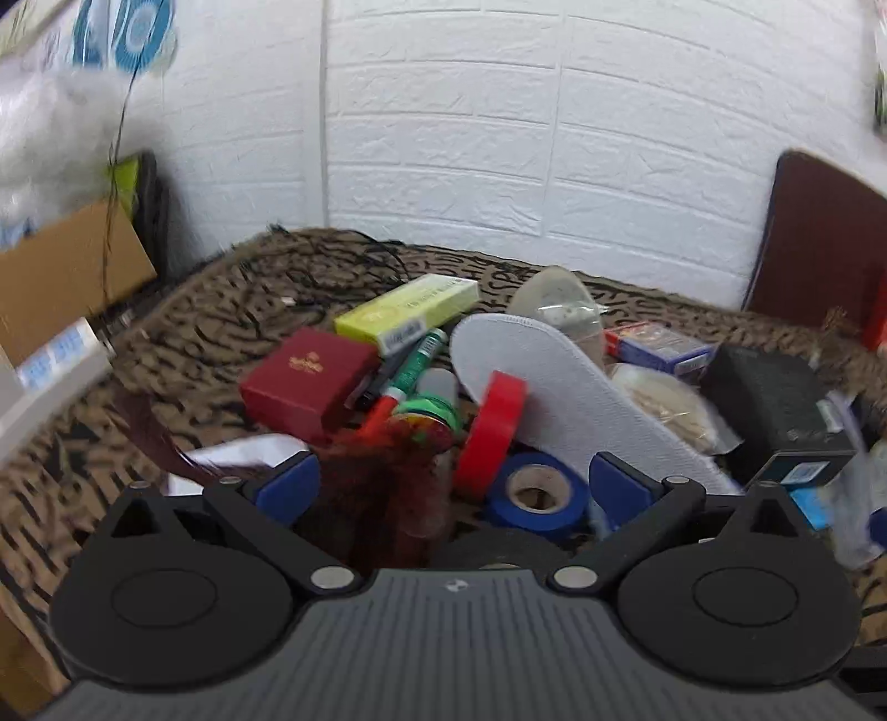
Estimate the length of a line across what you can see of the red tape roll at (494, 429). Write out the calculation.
True span ≈ 1.9 cm
Edges: (470, 429), (510, 444)
Span in the image = √((510 - 470)² + (444 - 429)²) = 43 px
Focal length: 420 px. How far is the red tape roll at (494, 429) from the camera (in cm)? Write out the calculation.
Depth = focal length × true span / span in the image = 420 × 1.9 / 43 = 18.6 cm
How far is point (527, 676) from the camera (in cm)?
4.0
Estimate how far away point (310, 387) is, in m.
0.228
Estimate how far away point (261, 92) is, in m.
0.476
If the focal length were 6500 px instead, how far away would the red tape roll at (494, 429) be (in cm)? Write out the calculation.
Depth = focal length × true span / span in the image = 6500 × 1.9 / 43 = 287.2 cm
